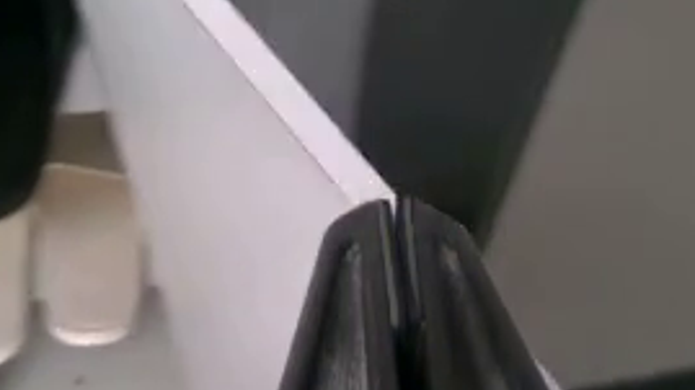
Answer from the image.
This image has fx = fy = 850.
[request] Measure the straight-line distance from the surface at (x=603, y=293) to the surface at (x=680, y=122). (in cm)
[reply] 25.3
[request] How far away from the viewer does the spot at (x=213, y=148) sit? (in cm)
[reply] 29.4
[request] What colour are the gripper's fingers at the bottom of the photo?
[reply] The gripper's fingers are black.
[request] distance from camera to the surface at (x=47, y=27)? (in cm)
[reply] 51.5
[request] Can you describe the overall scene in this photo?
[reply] This is a blurry, close-up view past a gripper whose fingers are together, next to a large pale panel with a bright edge running diagonally. Dark and grey surfaces fill the right side, and a couple of cream-coloured rounded objects sit on a grey surface at the lower left.
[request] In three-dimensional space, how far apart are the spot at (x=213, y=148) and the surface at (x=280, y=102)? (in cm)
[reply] 7.7
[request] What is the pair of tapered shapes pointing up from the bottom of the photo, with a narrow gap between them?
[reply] They are the fingers of the gripper.
